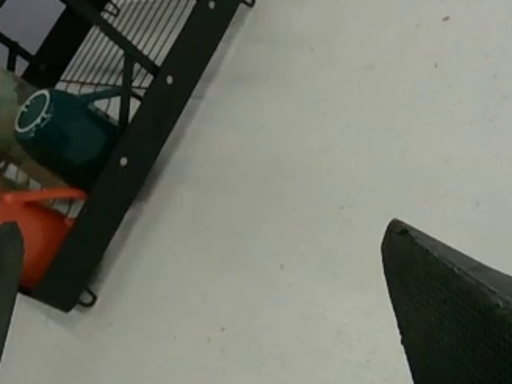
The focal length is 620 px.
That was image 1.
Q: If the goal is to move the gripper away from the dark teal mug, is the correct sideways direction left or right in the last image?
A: Right
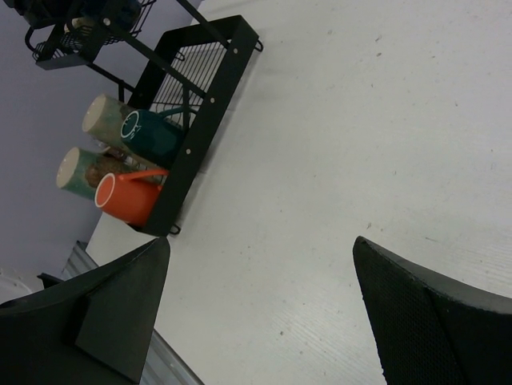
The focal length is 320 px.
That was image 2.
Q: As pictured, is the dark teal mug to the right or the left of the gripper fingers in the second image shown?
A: Left
